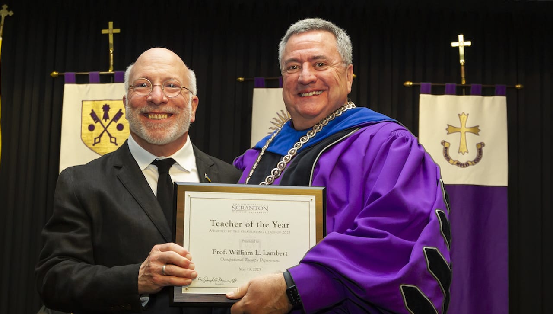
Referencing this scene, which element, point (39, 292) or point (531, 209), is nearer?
point (39, 292)

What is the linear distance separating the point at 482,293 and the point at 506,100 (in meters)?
1.87

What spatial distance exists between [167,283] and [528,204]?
4662mm

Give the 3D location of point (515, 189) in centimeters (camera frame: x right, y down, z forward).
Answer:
(235, 32, 541)

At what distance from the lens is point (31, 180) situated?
17.4 feet

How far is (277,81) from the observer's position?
5309 mm

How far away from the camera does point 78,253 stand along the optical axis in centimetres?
198

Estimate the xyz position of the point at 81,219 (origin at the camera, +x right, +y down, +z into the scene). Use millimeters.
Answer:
(-722, 229, 2027)

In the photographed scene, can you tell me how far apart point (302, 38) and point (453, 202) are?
3449 mm

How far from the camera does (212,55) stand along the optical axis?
5.47m

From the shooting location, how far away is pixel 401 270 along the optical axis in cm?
164

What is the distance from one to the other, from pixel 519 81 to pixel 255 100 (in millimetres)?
2666

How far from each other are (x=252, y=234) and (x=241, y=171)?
0.83 m

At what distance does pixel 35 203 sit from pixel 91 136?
0.97m

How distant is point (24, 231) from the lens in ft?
17.3

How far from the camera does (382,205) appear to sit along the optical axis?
1.72 m

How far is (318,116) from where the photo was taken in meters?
2.17

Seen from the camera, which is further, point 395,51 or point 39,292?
point 395,51

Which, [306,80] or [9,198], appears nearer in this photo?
[306,80]

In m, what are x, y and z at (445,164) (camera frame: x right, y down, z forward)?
(1.56, 0.07, 5.07)

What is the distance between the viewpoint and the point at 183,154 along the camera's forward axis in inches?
92.0
